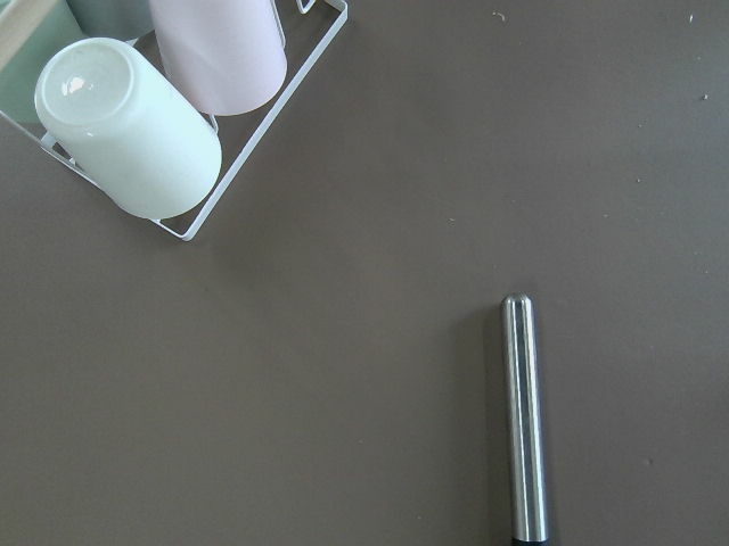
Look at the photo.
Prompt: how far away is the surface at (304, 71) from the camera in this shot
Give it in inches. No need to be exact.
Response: 17 inches from the camera.

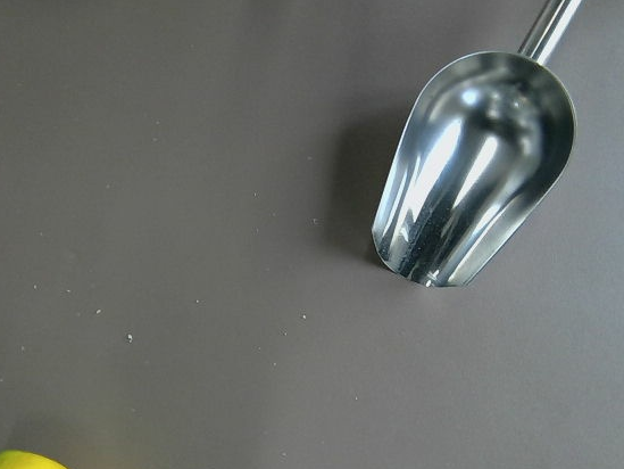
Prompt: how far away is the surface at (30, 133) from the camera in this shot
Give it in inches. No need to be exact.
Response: 14 inches from the camera.

